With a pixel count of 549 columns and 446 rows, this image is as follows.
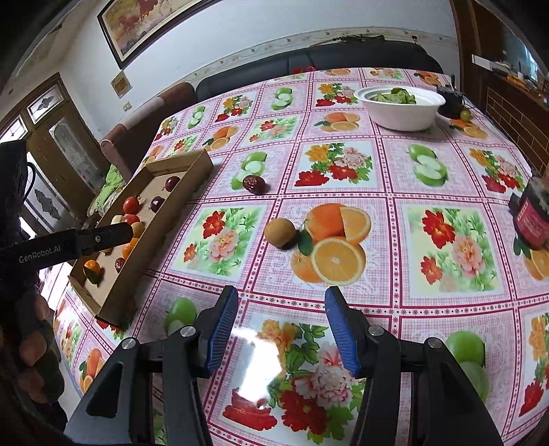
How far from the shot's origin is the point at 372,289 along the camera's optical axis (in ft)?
0.49

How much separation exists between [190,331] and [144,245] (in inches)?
7.92

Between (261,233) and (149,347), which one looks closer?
(149,347)

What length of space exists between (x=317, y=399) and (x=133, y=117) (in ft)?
5.57

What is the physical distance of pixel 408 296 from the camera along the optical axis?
135 mm

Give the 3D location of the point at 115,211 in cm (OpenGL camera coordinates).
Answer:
(-34.0, 5.2, -33.8)

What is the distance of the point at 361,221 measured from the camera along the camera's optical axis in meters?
0.19

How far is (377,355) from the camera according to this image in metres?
0.06

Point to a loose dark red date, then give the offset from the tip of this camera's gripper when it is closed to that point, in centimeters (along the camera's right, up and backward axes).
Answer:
(253, 183), offset (-3.3, 10.0, -11.8)

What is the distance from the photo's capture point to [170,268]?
22.6cm

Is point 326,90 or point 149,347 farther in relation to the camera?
point 326,90

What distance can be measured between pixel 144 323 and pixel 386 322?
0.24m

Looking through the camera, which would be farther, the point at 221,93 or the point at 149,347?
the point at 221,93

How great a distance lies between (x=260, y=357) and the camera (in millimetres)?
139

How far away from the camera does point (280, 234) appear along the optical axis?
0.19 meters

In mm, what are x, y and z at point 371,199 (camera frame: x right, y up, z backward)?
(94, 38, -202)

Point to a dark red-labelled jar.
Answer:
(532,220)

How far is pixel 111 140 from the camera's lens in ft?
3.02

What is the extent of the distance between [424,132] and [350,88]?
8.50 inches
